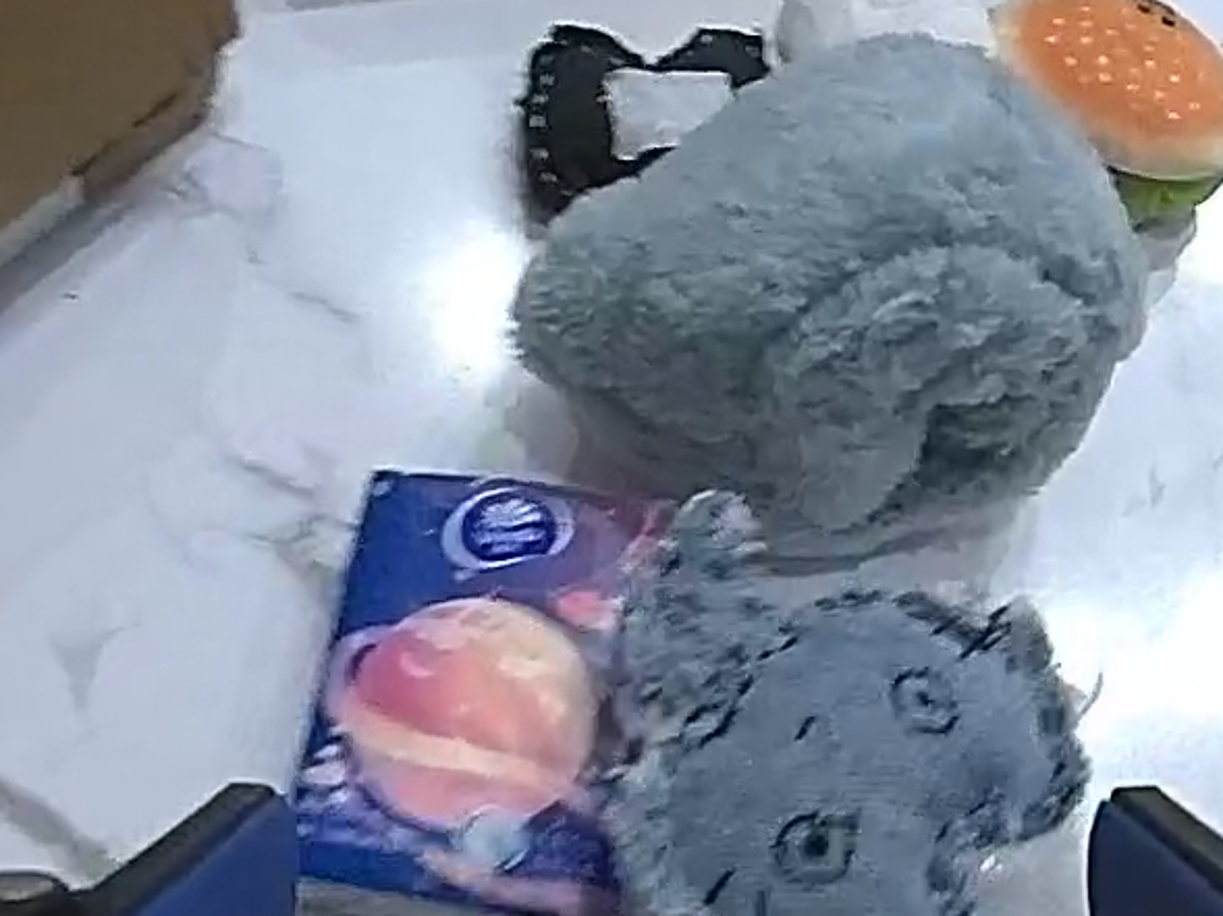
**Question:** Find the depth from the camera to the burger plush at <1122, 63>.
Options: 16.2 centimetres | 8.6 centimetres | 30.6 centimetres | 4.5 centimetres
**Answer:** 30.6 centimetres

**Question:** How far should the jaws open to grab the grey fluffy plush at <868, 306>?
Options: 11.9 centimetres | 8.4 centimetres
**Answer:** 8.4 centimetres

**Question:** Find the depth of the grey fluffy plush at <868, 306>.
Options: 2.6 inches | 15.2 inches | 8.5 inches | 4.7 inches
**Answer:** 8.5 inches

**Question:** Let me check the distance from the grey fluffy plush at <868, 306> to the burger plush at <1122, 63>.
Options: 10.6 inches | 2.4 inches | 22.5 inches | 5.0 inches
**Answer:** 5.0 inches

